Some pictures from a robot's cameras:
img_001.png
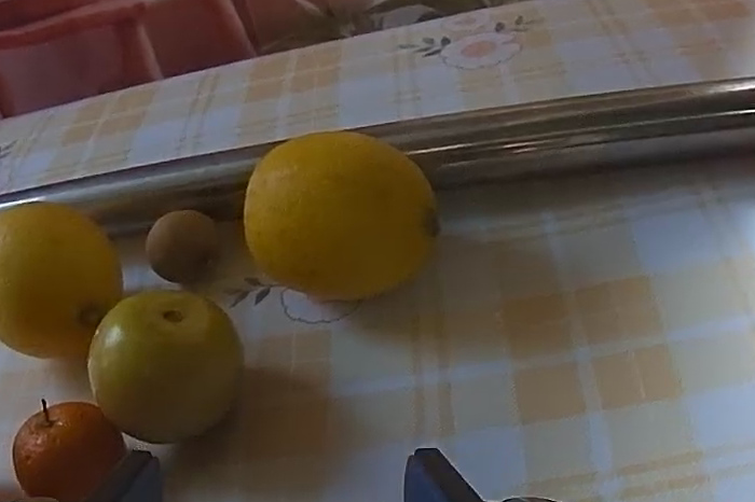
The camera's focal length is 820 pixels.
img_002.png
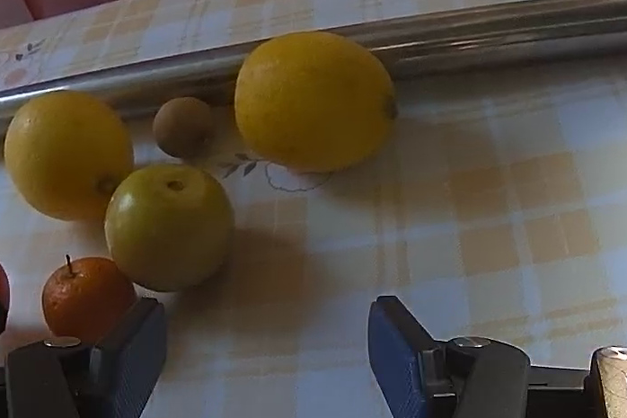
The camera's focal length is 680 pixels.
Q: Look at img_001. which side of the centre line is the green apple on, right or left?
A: left
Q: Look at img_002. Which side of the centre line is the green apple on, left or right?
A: left
